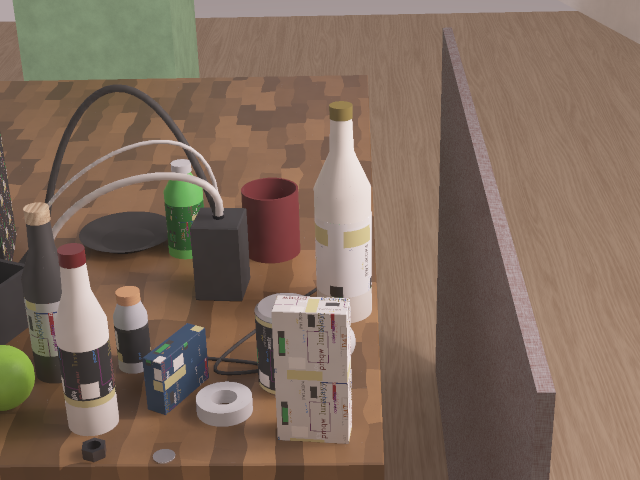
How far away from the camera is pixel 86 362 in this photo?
4.309 feet

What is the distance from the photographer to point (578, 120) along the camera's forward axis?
4.457 metres

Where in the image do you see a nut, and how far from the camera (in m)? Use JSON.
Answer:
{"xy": [94, 449], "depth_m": 1.311}

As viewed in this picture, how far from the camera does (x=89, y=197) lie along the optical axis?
5.353ft

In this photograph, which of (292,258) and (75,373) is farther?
(292,258)

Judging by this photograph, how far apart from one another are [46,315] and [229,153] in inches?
31.26

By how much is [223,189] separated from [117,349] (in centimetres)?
58.0

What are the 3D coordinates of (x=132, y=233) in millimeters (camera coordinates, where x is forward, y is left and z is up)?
(1842, 299, 10)

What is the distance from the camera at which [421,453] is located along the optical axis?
8.481ft

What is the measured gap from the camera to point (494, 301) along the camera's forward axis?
161.6 cm

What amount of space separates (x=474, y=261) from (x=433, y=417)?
2.972 feet

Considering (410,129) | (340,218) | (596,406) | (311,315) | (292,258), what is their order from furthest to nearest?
(410,129), (596,406), (292,258), (340,218), (311,315)

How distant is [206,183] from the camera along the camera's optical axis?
158.3 centimetres

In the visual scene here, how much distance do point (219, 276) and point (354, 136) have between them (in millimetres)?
673

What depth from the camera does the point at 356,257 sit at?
153.7 centimetres

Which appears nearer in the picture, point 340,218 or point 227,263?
point 340,218

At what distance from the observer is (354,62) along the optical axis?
17.041 feet

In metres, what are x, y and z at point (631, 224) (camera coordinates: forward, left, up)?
(3.616, -0.975, 0.049)

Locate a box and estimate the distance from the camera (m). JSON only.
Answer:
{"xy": [175, 368], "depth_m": 1.389}
